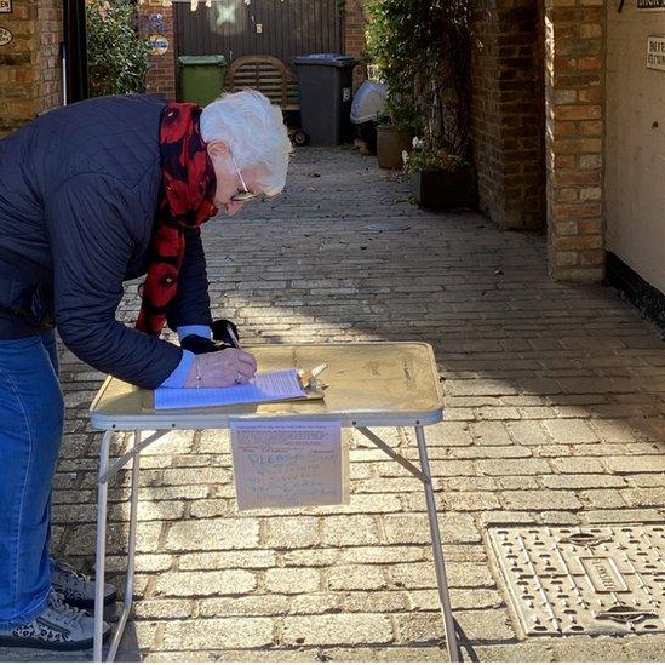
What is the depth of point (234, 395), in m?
3.252
